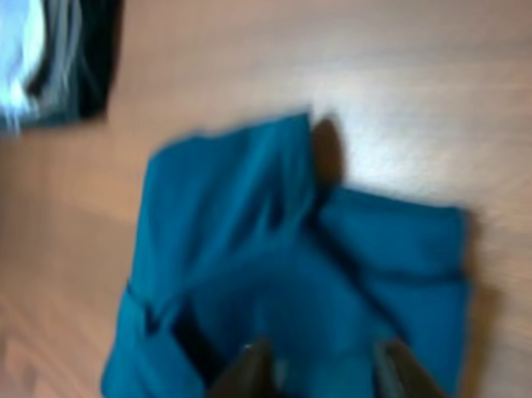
The along-axis distance from the fingertips to the cloth at [294, 262] works out to 18.8cm.
